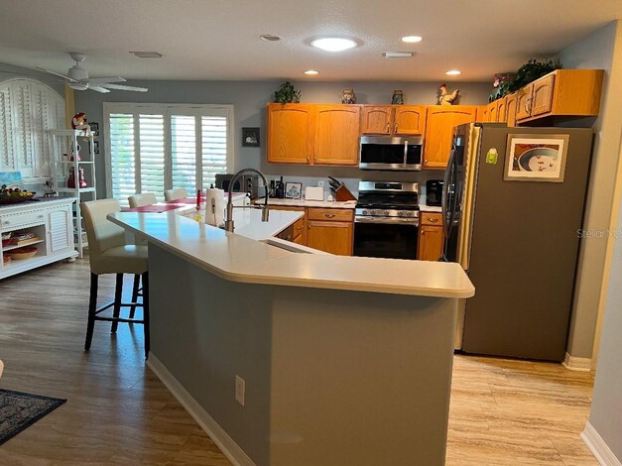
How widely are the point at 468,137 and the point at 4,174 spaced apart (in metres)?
5.29

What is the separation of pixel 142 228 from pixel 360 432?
1666mm

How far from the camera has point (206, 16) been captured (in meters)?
3.34

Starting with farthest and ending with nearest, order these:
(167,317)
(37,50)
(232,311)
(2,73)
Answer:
1. (2,73)
2. (37,50)
3. (167,317)
4. (232,311)

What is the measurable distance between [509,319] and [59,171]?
6064mm

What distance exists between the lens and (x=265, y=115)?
630cm

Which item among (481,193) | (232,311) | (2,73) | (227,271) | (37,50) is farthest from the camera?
(2,73)

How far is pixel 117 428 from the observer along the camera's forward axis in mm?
2433

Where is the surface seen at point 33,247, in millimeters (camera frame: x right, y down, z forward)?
(-3272, 169, 5469)

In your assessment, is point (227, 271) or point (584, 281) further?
point (584, 281)

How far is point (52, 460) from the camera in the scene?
2174 millimetres

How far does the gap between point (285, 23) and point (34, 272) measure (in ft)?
13.8

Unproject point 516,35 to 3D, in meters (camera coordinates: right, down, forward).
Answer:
(1.58, -1.52, 3.58)

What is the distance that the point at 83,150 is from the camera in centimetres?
693

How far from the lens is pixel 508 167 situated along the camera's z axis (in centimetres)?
329

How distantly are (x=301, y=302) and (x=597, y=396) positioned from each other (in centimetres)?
169

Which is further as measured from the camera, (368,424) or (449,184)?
(449,184)

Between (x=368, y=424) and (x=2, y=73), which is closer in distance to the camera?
(x=368, y=424)

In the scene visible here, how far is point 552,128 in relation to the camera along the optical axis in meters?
3.23

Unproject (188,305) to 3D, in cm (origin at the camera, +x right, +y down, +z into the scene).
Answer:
(-66, 40, 252)

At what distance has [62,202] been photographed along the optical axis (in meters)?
5.75

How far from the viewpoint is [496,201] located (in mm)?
3349

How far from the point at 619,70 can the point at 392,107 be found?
2837 millimetres
